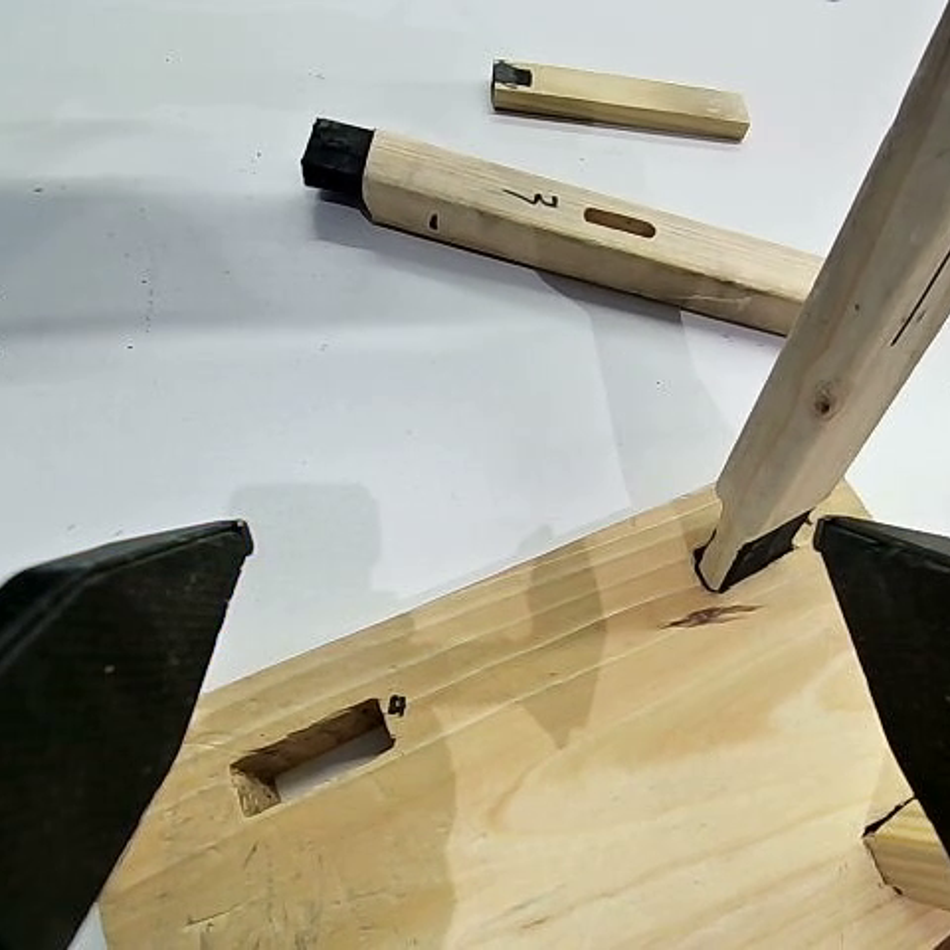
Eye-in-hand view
Grasp planning: width of the short bar? [centimeters]
=> approx. 2.7 cm
How long is the short bar in reality? [centimeters]
=> approx. 13.5 cm
Tell me how far into the scene the short bar sits, measured from the camera. [centimeters]
=> approx. 30.2 cm
